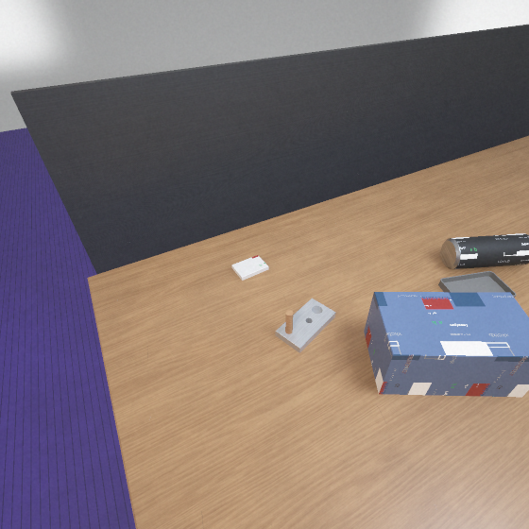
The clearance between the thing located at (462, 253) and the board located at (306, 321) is 226 millimetres.
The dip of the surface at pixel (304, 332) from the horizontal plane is 0 deg.
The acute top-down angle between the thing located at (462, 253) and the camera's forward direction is 88 deg.
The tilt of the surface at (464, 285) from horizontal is 0 deg.
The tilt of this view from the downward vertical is 50 deg.
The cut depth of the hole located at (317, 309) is 10 millimetres.
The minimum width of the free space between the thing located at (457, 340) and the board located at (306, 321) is 46 millimetres.
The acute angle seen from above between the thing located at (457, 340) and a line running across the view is 2 deg.
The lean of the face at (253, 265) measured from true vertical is 89 deg.
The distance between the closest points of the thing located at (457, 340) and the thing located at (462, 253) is 120 millimetres.
